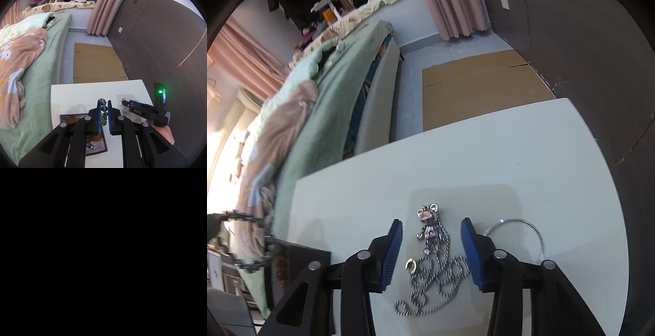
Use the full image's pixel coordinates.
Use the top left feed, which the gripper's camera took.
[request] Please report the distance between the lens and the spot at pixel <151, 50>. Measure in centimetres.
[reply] 66.3 centimetres
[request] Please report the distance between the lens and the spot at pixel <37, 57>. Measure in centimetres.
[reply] 28.5 centimetres
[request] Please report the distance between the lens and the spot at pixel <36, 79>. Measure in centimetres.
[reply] 23.6 centimetres
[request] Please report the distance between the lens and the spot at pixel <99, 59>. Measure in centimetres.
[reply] 106.8 centimetres
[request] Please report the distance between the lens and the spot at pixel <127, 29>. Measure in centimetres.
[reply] 94.4 centimetres
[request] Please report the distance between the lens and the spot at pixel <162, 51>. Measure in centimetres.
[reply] 55.4 centimetres
